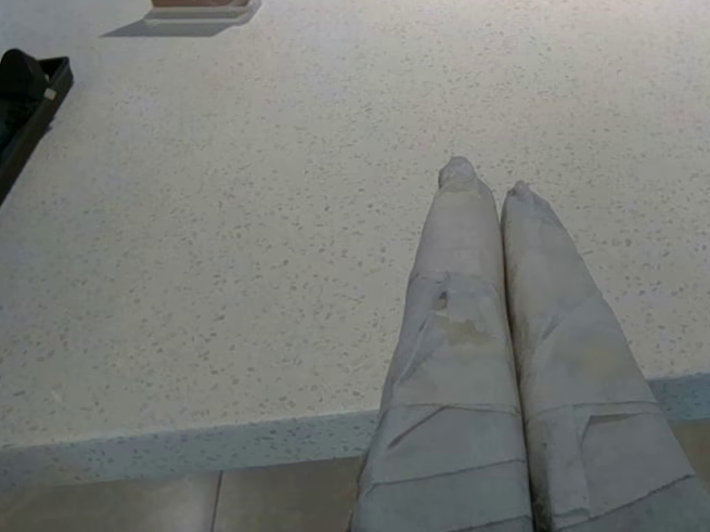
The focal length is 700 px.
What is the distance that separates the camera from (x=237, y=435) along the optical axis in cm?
31.5

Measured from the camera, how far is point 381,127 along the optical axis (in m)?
0.456

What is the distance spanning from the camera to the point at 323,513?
4.171 ft

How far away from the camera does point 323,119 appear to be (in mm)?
474

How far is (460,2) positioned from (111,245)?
0.341 m

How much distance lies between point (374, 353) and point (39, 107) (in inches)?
13.38

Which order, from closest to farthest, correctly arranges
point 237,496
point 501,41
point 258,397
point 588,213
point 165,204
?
point 258,397 < point 588,213 < point 165,204 < point 501,41 < point 237,496

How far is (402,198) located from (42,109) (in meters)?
0.285

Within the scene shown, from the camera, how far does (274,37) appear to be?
1.883 feet

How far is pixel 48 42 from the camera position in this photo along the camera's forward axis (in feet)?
2.092

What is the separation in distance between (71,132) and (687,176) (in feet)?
1.359

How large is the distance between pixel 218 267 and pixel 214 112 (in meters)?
0.162

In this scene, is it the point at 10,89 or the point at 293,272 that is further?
the point at 10,89

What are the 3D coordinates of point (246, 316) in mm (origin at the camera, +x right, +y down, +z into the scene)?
(-52, 25, 356)

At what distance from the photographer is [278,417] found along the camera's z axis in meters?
0.309

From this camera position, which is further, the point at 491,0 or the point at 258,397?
the point at 491,0

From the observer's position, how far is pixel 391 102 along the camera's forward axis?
1.560 feet

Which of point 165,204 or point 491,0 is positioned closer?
point 165,204

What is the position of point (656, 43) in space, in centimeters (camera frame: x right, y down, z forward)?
(21.6, -15.9, 47.3)

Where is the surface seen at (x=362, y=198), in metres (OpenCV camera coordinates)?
(0.006, -0.039, 0.406)

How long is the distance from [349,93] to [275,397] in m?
0.251

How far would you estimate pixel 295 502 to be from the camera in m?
1.283

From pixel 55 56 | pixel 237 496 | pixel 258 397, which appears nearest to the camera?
pixel 258 397
